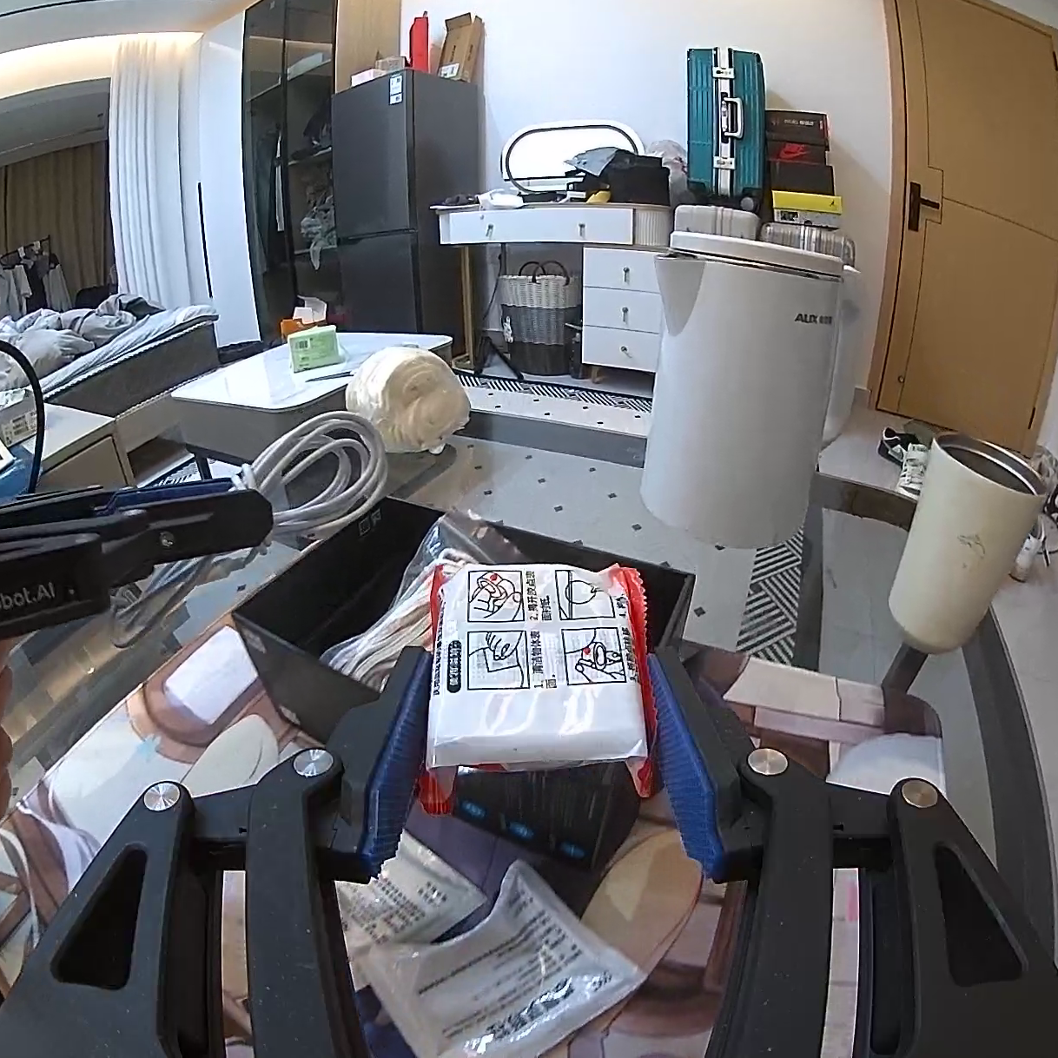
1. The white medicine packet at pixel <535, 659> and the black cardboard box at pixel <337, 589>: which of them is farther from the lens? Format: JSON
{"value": "black cardboard box"}
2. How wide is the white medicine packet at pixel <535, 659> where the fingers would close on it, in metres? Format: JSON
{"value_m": 0.043}
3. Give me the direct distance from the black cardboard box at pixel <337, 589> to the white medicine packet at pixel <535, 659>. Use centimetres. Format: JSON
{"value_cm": 19.3}
